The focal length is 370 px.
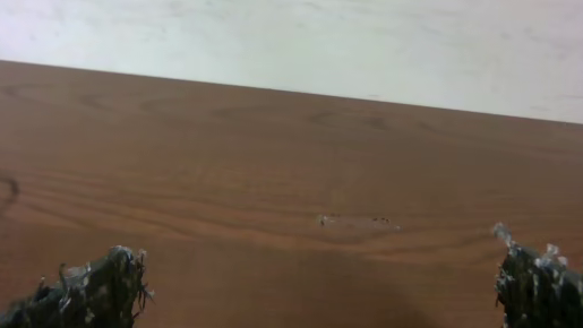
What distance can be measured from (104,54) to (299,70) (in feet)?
1.055

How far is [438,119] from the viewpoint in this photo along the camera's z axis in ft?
1.893

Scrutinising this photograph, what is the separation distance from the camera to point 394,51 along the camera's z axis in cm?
56.7

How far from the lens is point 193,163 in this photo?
1.389ft

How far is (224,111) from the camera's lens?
53.9 centimetres

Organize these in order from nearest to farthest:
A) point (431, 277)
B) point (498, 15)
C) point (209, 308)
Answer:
point (209, 308) → point (431, 277) → point (498, 15)

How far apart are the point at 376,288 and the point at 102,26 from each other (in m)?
0.564

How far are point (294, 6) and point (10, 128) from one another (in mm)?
404

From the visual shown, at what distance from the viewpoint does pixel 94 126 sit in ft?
1.561

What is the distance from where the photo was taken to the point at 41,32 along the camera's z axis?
1.959 feet

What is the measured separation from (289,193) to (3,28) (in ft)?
1.848

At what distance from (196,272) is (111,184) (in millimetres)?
148

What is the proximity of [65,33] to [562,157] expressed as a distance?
2.567 ft

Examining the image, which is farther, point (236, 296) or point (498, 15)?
point (498, 15)

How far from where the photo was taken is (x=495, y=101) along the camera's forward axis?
59.6cm

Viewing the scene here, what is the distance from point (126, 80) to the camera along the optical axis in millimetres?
598

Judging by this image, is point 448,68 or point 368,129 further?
point 448,68

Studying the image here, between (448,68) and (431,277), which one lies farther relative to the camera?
(448,68)

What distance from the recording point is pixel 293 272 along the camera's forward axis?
306 mm

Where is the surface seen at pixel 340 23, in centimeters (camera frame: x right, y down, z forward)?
(7.5, -21.6, 55.0)

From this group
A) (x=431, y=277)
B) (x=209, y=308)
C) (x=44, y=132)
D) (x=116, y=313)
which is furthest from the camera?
(x=44, y=132)

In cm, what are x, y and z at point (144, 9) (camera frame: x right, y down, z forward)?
(-22.5, -23.8, 56.3)

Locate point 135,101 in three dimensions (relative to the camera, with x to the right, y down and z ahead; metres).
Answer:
(-0.228, -0.092, 0.543)
